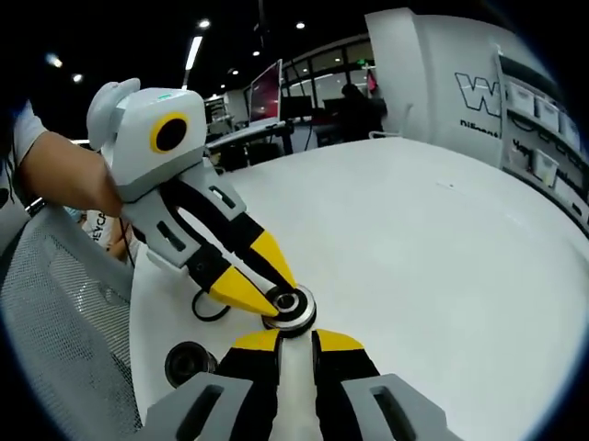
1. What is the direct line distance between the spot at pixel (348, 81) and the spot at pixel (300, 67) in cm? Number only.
120
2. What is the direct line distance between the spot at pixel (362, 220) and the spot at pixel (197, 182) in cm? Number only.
20
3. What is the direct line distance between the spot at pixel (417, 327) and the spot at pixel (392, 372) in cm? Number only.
4
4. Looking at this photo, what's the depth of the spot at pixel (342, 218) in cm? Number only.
26
